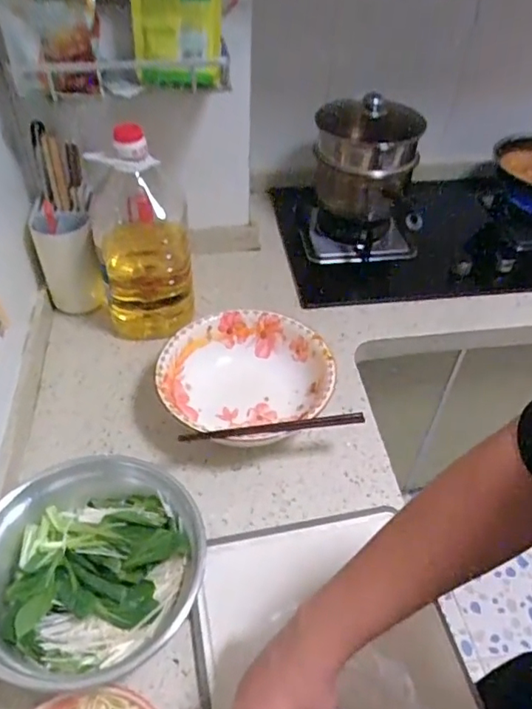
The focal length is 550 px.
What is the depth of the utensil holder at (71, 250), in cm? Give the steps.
Edge pixels: (38, 199), (64, 313)
Physical size: about 19.8 cm
Apparent size = sqrt((64 - 38)^2 + (313 - 199)^2) = 117 px
Depth = focal length * physical size / apparent size = 550 * 19.8 / 117 = 93.1 cm
